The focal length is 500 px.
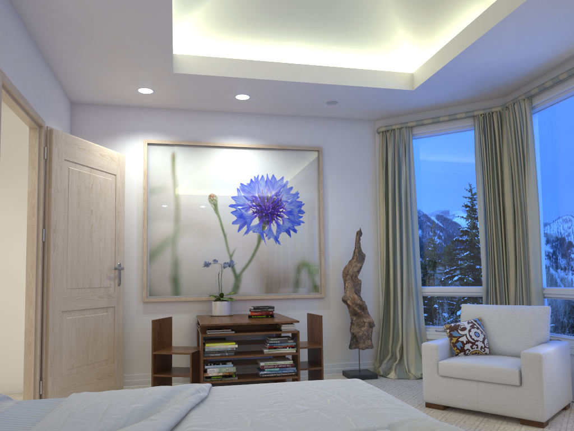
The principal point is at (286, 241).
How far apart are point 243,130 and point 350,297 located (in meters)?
1.87

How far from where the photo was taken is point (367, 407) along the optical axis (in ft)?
5.15

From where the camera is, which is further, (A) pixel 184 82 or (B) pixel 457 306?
(B) pixel 457 306

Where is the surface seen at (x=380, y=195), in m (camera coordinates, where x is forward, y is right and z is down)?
(4.92, 0.92, -0.47)

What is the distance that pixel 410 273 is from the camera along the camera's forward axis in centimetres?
473

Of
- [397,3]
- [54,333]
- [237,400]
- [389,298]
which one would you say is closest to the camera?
[237,400]

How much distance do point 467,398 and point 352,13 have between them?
294 centimetres

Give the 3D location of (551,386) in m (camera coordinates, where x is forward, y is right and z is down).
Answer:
(3.11, 1.66, 0.90)

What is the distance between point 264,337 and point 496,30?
3.09m

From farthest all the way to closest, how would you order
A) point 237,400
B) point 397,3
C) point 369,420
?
1. point 397,3
2. point 237,400
3. point 369,420

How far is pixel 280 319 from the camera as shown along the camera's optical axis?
3.92 metres

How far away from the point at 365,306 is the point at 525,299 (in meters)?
1.34

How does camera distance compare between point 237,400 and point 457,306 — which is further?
point 457,306

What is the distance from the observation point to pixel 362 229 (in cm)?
492

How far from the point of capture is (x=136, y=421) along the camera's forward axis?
141cm

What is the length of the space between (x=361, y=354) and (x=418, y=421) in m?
3.66

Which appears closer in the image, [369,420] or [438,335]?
[369,420]

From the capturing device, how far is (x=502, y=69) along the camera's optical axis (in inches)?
151

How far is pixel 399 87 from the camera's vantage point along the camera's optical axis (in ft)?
13.8

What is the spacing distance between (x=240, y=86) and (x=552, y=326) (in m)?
3.13

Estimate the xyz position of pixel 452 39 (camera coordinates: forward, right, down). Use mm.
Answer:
(3622, 1209, -1477)

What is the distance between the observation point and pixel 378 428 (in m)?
1.22

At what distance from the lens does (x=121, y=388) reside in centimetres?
417
